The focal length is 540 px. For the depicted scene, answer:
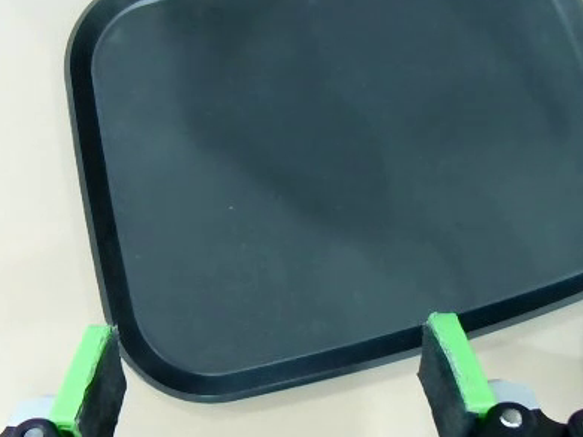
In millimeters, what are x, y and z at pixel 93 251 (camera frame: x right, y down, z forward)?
(-113, 20, 295)

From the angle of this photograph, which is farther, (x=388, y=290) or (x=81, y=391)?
(x=388, y=290)

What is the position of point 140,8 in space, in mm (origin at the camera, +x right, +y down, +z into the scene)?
(-98, -137, 326)

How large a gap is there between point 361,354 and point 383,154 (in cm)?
11.6

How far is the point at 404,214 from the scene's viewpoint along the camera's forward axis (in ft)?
1.015

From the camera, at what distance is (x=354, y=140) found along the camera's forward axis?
31.5cm

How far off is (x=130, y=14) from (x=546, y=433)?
0.330 metres

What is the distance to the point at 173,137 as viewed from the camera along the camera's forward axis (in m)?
0.315

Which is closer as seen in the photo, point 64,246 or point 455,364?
point 455,364

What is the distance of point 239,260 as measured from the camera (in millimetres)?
306

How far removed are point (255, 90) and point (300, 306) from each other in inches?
5.15

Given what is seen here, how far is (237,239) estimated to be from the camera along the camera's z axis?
0.307 m

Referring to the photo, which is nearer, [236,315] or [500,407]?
[500,407]

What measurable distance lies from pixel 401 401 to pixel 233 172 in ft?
0.547

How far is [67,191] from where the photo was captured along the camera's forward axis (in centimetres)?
31.6

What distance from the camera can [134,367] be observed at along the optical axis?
11.24 inches

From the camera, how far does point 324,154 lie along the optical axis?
314 mm

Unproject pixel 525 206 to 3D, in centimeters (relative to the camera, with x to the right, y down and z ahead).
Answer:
(14.3, -0.6, 31.0)

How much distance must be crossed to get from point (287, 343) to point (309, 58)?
6.71 inches

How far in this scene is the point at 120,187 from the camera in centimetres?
31.1

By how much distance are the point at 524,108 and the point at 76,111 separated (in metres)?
0.280
